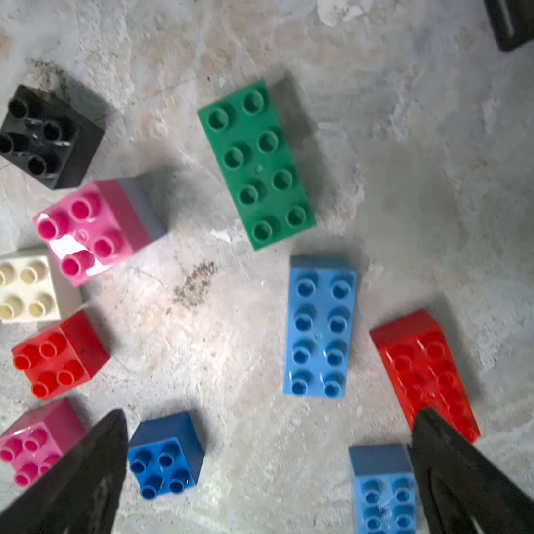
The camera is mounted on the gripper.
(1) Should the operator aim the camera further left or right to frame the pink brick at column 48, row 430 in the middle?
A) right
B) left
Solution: B)
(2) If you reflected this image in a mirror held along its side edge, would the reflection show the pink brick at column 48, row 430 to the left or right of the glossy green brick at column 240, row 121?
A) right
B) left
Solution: A)
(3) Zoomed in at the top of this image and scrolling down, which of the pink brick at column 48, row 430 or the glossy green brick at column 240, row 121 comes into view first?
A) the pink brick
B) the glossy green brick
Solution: B)
